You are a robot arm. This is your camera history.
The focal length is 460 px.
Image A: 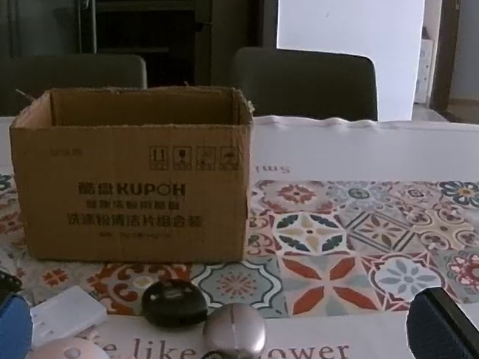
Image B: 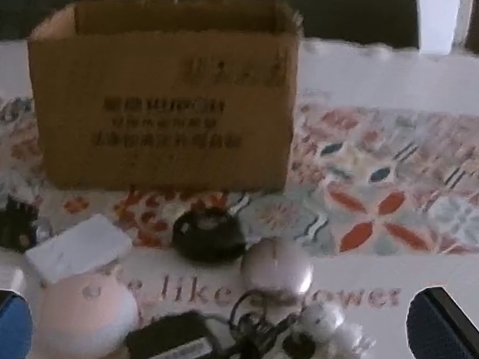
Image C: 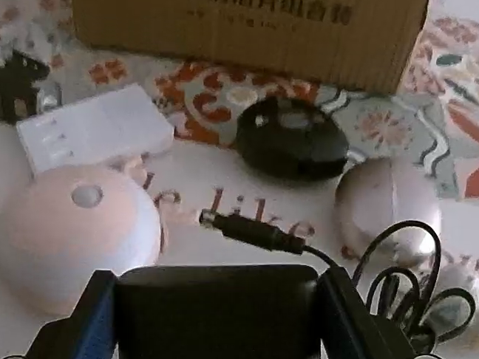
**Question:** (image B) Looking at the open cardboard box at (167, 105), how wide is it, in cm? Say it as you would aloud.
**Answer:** Twenty-three centimetres.

